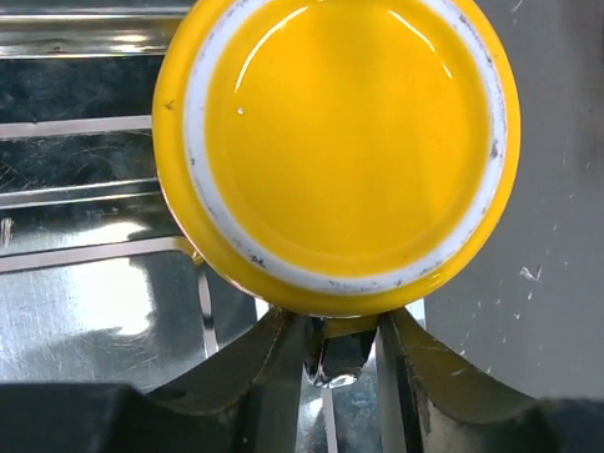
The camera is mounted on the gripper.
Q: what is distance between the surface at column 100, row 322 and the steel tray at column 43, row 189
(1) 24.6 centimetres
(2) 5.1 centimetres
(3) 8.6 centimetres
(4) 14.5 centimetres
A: (2) 5.1 centimetres
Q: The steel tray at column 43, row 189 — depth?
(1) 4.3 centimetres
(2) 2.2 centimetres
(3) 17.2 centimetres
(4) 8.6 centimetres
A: (3) 17.2 centimetres
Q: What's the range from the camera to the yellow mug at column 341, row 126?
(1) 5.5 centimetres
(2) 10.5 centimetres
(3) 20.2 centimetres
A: (2) 10.5 centimetres
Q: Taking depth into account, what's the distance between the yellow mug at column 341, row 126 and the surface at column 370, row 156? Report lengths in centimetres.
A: 0.9 centimetres
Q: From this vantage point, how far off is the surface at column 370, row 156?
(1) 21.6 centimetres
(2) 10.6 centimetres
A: (2) 10.6 centimetres
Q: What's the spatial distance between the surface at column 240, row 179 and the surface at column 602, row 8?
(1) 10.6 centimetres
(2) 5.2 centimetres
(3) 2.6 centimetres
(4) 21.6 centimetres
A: (4) 21.6 centimetres
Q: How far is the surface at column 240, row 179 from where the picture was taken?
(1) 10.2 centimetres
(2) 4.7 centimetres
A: (1) 10.2 centimetres
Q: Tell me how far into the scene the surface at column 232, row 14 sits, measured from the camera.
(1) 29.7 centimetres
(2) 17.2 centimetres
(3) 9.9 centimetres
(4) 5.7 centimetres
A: (3) 9.9 centimetres
